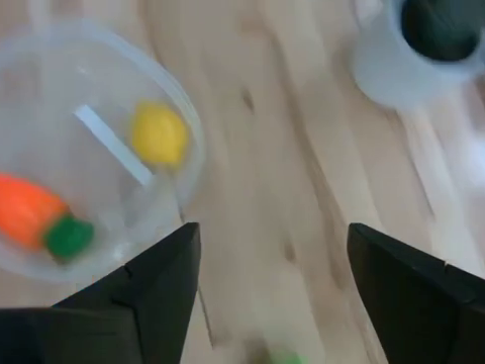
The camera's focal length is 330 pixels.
Question: Quick check: is the hand left or right of the yellow lemon in the frame? Answer in JSON.
Answer: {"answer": "right"}

Question: Relative to the yellow lemon, is the orange carrot on the left or the right in the image? Answer in JSON.
Answer: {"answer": "left"}

Question: If the yellow lemon is your reference, is the orange carrot up or down in this image? Answer in JSON.
Answer: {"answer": "down"}

